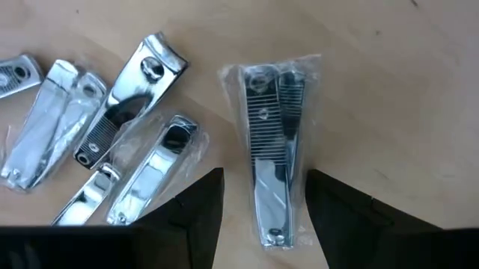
Query: As seen by the hand camera, should the hand move up or down to line up on the shiny metal clipper near (72, 90)?
Result: In the wrist camera frame, the gripper points at the shiny metal clipper near (72, 90) by going up.
Query: distance left right from fingers to the shiny metal clipper near (72, 90)?
Result: Measured sideways from the fingers, the position of the shiny metal clipper near (72, 90) is 0.071 metres left.
